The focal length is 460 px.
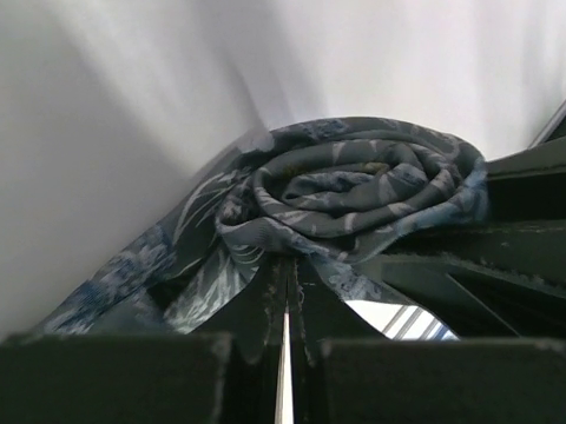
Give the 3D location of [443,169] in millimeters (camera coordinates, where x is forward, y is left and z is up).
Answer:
(117, -42, 11)

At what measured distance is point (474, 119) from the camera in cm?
24.2

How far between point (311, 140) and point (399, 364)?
0.372ft

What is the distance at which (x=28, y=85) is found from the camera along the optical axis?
0.097 m

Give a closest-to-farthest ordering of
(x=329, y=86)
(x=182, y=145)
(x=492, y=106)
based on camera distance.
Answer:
(x=182, y=145) → (x=329, y=86) → (x=492, y=106)

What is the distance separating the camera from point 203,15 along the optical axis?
4.65 inches

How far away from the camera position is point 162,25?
0.368 ft

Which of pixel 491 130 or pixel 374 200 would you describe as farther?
pixel 491 130

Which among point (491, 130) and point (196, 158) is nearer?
point (196, 158)

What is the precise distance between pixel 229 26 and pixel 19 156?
64mm

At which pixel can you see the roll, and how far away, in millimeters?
(359, 186), 120 millimeters

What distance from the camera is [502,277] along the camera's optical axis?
0.103 metres

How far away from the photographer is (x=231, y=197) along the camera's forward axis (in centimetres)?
13.4

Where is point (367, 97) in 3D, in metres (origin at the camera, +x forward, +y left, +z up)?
(0.175, -0.033, 0.045)

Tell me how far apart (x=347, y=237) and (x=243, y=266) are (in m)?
0.038

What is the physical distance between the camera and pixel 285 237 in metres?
0.118

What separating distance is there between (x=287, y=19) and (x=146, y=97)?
5.1 centimetres

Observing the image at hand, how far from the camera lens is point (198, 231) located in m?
0.134
